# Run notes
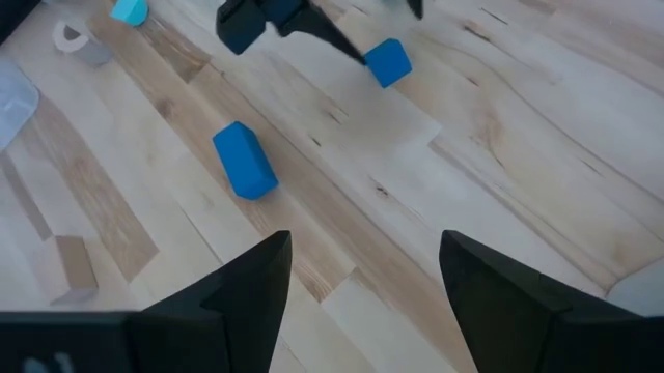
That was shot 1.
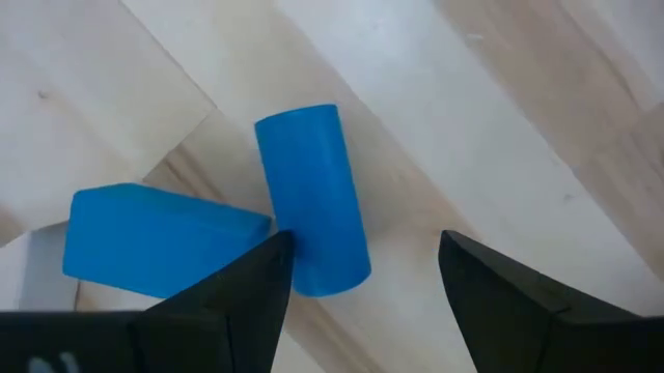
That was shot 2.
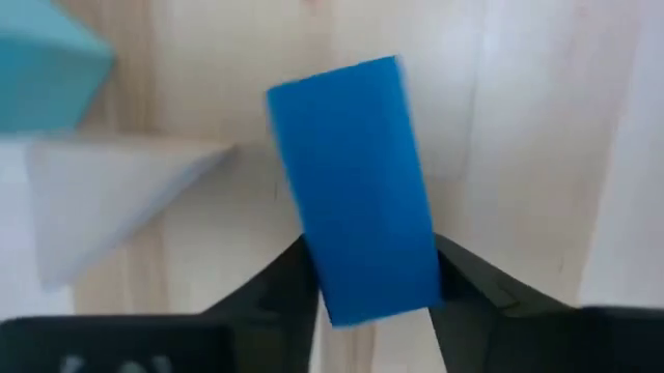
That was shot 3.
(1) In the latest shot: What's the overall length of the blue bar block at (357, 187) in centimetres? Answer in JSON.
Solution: {"answer_cm": 6.1}
